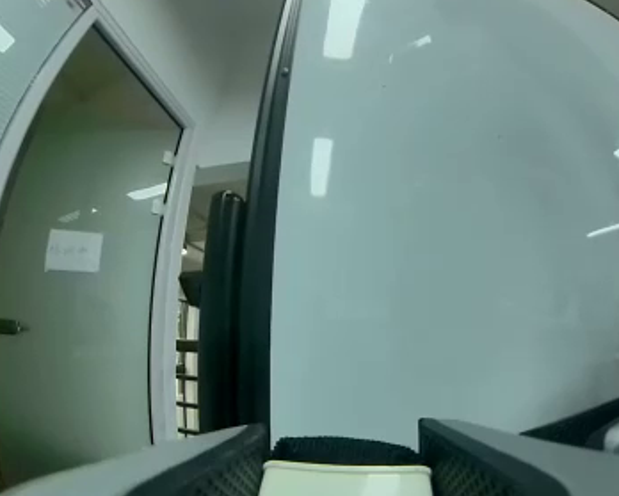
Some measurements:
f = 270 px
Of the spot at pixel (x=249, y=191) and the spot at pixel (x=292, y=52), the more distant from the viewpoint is the spot at pixel (x=292, y=52).
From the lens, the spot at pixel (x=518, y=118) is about 182 mm away.
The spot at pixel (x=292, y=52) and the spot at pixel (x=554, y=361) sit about 307 mm from each other.
